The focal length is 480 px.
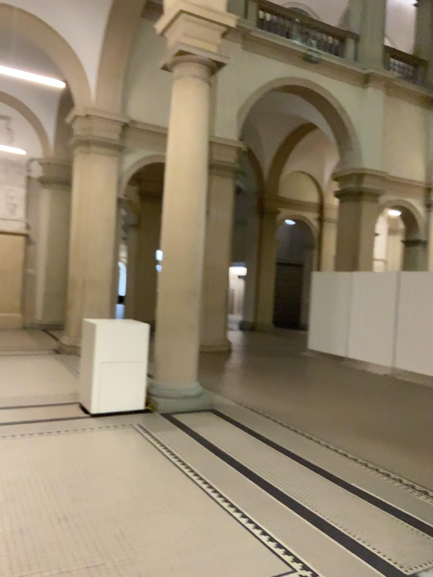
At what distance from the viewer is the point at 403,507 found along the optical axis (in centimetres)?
336

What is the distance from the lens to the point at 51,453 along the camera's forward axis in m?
4.00

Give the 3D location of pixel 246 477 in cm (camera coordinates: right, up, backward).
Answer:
(22, -146, -370)

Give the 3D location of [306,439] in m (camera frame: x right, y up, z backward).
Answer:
(0.86, -1.47, -4.66)

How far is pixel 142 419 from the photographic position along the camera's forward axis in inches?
197

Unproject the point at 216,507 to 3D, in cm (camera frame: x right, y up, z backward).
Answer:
(-1, -146, -321)

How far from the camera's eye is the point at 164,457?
4.02m

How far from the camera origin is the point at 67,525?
2.88 m

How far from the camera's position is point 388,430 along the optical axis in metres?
4.98

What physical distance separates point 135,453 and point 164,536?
1.33 meters

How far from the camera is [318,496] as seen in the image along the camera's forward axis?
3.45 m

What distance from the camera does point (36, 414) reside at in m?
4.82

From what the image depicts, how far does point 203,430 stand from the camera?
4754mm

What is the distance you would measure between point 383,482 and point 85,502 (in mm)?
2236
